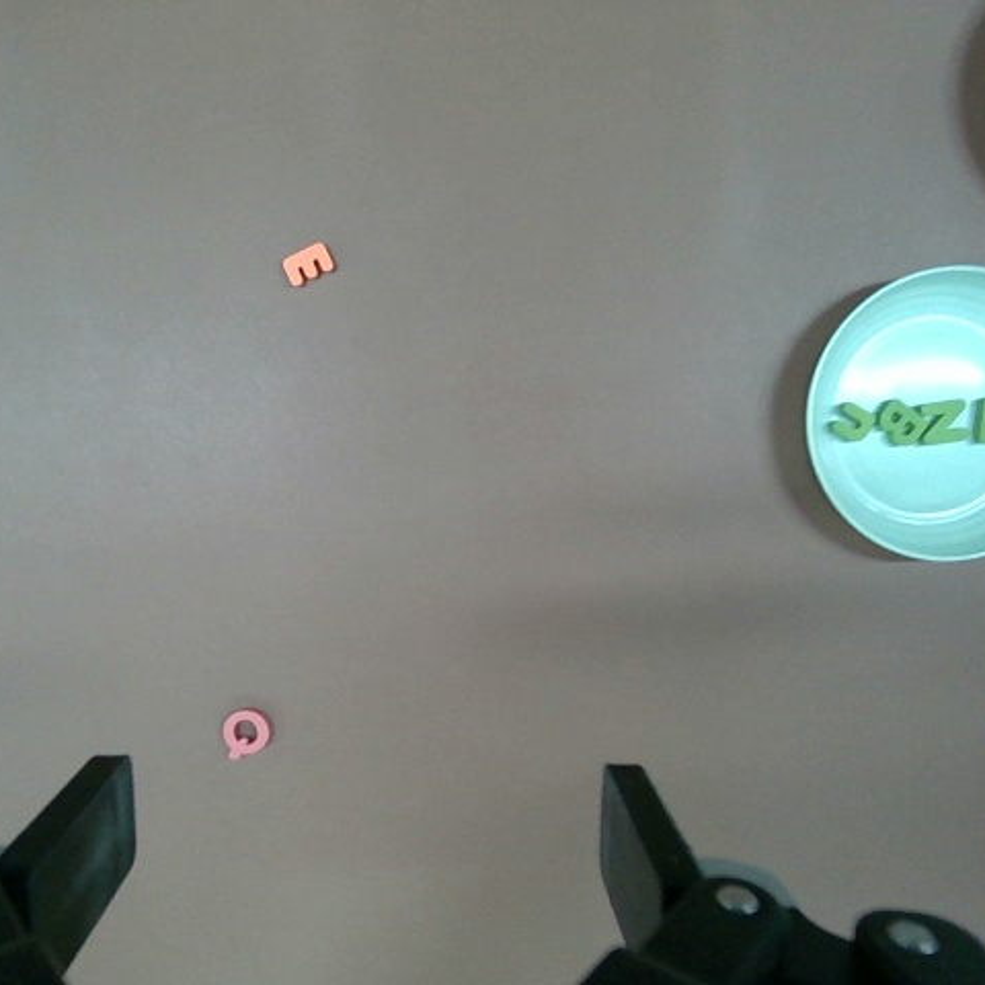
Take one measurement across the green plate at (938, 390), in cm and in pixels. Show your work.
Physical span ≈ 19.6 cm
Edges: (937, 269), (937, 559)
Apparent span = 559 - 269 = 290 px
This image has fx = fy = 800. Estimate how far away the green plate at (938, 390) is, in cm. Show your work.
Distance from the camera = focal length × physical span / apparent span = 800 × 19.6 / 290 = 54.1 cm
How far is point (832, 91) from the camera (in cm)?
54.2
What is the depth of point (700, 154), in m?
0.545
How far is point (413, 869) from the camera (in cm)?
58.4
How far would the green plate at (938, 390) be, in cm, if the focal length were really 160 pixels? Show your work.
Distance from the camera = focal length × physical span / apparent span = 160 × 19.6 / 290 = 10.8 cm
